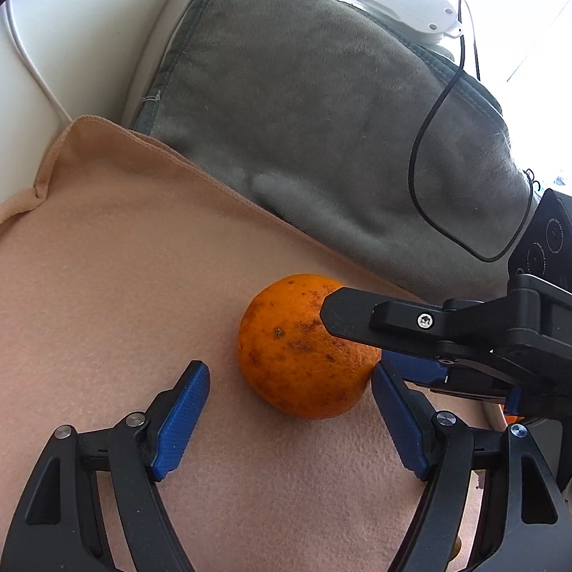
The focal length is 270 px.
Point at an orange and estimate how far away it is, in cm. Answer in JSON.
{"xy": [307, 372], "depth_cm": 10.5}
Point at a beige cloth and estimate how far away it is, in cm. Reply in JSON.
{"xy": [77, 306], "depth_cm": 10.0}
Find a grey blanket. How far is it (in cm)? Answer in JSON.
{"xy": [299, 102], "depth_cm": 16.0}
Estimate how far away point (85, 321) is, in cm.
10.0
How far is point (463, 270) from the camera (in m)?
0.22
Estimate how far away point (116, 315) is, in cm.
11.1
